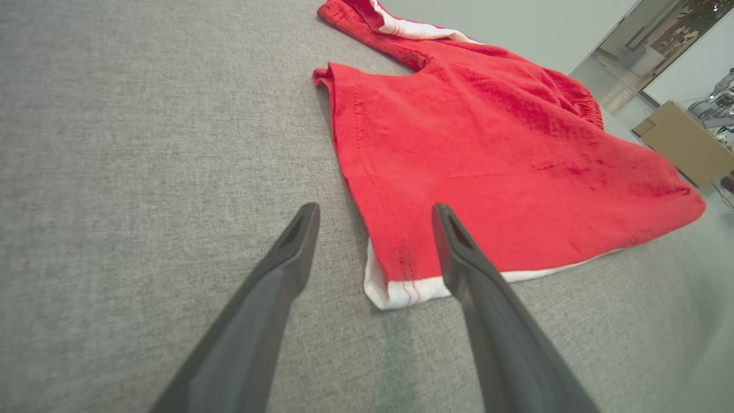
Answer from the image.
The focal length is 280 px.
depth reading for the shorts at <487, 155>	19.7 centimetres
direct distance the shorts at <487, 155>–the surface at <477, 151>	0.9 centimetres
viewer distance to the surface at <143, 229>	9.6 centimetres
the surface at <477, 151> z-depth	19.5 centimetres
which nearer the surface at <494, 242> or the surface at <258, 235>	The surface at <258, 235>
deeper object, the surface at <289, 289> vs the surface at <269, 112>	The surface at <269, 112>
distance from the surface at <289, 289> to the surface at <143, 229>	6.3 centimetres
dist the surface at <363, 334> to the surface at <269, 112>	11.9 centimetres
